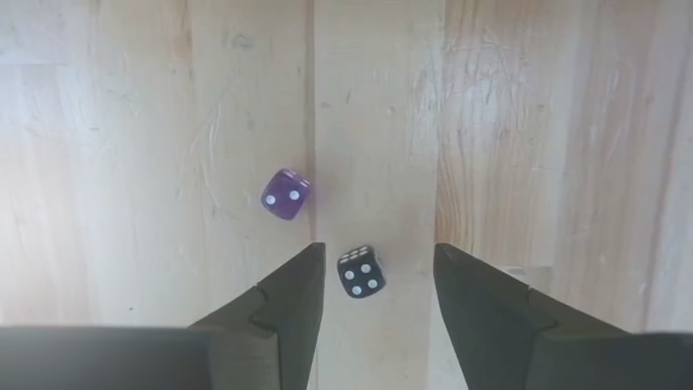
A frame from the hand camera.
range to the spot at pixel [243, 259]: 5.3 inches.
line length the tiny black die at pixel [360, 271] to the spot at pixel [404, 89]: 2.6 inches.
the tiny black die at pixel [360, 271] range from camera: 4.9 inches.
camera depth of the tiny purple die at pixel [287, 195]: 4.6 inches.
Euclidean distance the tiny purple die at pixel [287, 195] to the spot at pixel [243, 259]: 1.5 inches.
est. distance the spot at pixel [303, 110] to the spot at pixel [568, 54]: 3.6 inches.
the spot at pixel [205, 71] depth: 4.9 inches.
